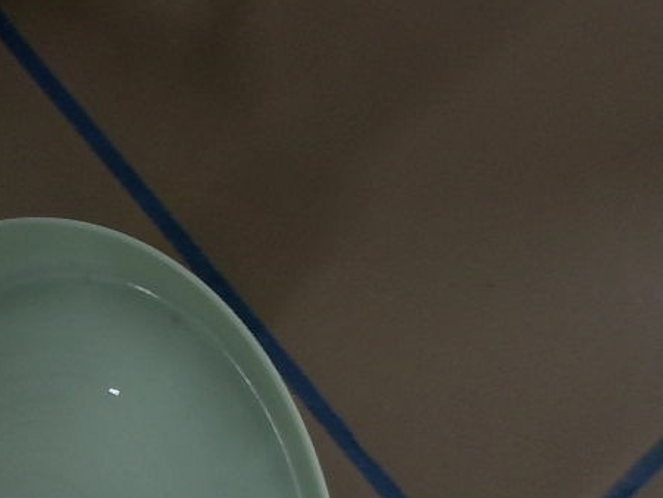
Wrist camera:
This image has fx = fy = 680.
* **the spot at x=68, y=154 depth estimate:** 337 mm
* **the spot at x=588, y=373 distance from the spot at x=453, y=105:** 148 mm
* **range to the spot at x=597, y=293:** 346 mm
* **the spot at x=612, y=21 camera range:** 360 mm
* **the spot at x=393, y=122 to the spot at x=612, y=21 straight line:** 127 mm
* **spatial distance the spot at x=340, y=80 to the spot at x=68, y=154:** 144 mm
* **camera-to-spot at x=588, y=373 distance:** 341 mm
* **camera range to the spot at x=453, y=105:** 350 mm
